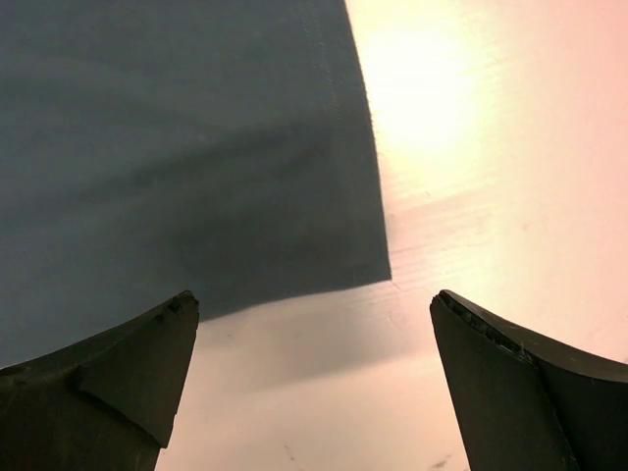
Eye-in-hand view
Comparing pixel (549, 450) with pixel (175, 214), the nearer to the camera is pixel (549, 450).
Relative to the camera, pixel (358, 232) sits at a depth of 21 centimeters.
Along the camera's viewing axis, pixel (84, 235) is 21 centimeters out.
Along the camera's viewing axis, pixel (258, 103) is 19 centimeters out.
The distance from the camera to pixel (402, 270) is 22 centimeters.
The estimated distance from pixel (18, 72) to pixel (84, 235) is 8 centimeters.
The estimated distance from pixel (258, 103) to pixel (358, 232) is 8 centimeters.
